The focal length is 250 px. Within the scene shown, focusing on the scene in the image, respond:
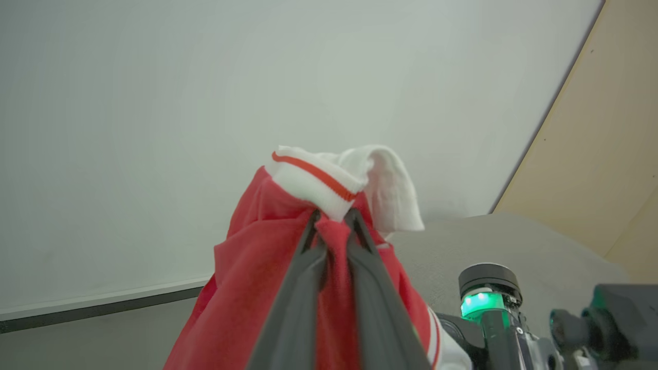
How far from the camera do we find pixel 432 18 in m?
0.722

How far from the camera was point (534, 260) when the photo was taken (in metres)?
0.735

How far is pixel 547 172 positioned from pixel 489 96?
1.975ft

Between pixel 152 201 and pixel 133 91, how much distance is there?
0.235 meters

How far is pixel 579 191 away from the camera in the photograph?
1.184m

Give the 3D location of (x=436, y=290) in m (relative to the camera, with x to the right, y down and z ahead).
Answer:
(0.227, 0.198, 0.529)

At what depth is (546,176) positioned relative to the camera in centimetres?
128.6

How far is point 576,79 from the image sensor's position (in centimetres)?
100.1

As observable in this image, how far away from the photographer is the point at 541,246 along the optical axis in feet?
2.514

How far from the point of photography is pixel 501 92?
1063mm

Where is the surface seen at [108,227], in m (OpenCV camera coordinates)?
(-0.486, 0.068, 0.530)

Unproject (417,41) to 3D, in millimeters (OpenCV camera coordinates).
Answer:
(260, -463, 736)

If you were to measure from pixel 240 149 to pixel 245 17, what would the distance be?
27.9 cm

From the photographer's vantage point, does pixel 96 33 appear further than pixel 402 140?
No

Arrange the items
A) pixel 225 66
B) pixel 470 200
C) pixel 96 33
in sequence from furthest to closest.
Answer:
pixel 470 200
pixel 225 66
pixel 96 33

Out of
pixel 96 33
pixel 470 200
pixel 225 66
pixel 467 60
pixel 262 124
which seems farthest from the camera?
pixel 470 200

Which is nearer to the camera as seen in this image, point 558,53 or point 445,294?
point 445,294

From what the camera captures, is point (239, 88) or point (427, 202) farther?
point (427, 202)

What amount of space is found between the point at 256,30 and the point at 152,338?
30.61 inches

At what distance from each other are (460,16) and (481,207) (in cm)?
105.1

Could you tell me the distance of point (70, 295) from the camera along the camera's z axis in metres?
0.545

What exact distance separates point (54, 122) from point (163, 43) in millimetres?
236

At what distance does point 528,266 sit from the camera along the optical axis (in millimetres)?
700
